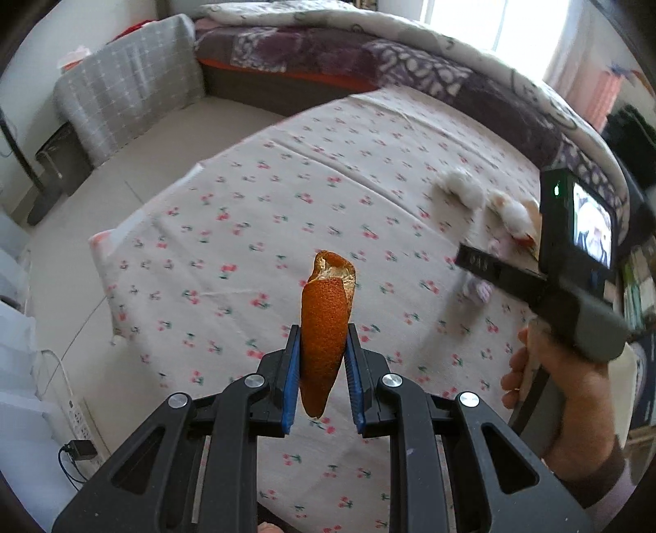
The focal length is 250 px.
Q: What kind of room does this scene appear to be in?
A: A bedroom
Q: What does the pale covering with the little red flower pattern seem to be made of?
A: It seems to be made of fabric.
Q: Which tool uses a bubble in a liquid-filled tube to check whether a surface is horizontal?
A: A spirit level
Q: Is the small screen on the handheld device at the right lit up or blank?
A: Lit up
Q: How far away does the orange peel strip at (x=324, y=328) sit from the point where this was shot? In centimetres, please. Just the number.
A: 10.7
